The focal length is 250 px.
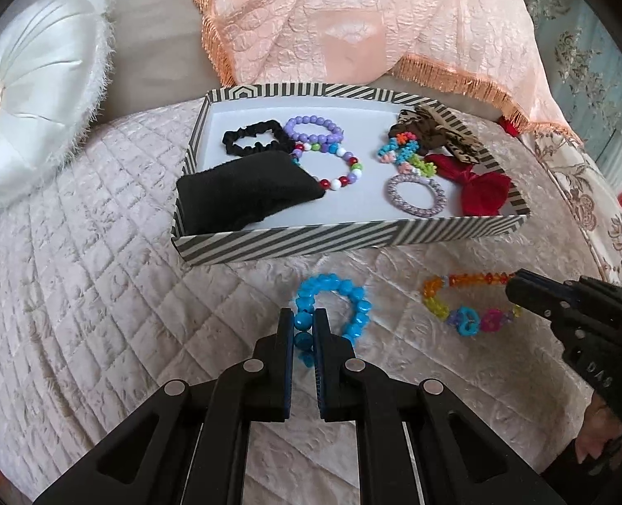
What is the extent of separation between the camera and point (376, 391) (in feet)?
0.218

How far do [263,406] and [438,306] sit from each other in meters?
0.150

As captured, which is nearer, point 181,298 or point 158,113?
point 181,298

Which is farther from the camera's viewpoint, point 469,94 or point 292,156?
point 469,94

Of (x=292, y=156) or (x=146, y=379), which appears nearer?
(x=146, y=379)

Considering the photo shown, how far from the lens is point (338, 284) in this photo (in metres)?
0.164

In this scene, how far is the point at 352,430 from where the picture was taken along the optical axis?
0.120m

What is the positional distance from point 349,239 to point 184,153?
20.3 cm

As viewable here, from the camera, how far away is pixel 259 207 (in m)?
0.175

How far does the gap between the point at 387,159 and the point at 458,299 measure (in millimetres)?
153

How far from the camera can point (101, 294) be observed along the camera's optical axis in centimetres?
14.9

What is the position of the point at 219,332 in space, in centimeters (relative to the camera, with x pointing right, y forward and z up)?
(-5.7, 14.7, -5.0)

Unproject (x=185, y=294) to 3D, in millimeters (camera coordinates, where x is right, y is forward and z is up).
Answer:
(-86, 158, -29)

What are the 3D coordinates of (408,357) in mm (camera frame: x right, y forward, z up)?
(65, 148, -68)

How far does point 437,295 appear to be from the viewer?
0.576 ft

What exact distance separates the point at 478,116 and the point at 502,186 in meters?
0.411

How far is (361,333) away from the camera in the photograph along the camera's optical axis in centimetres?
15.4

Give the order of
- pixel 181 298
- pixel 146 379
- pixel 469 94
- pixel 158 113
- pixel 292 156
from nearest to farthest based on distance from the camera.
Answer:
1. pixel 146 379
2. pixel 181 298
3. pixel 292 156
4. pixel 158 113
5. pixel 469 94

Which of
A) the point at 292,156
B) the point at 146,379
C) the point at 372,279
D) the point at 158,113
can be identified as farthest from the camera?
the point at 158,113

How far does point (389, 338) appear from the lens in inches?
6.08

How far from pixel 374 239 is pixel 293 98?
22.5cm

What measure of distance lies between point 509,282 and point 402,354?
0.299 ft

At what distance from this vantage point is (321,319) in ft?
0.369
